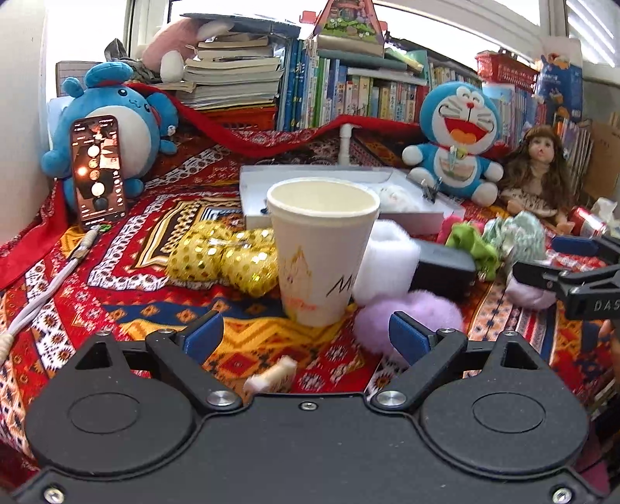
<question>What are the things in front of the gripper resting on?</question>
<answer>A colourful patterned cloth</answer>
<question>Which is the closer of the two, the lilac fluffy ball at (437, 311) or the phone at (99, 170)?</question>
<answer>lilac fluffy ball</answer>
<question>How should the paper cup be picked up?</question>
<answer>Grip it gently around its sides and keep it upright, so that it isn't crushed and nothing inside can spill.</answer>
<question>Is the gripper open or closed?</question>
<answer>The gripper is open, with its two jaws apart.</answer>
